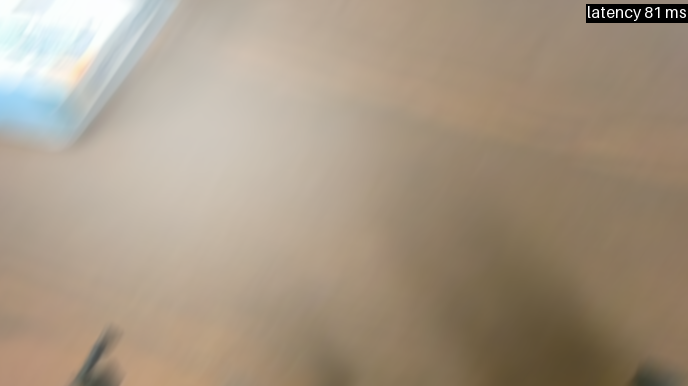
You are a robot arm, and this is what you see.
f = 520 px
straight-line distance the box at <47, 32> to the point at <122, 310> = 6.5 inches
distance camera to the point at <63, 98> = 10.5 inches
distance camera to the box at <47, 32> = 11.5 inches
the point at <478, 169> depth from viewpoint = 11.1 inches
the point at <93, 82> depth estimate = 11.3 inches
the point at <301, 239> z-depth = 9.8 inches
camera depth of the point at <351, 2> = 15.0 inches
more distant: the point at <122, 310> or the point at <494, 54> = the point at <494, 54>
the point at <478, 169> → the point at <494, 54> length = 4.3 inches
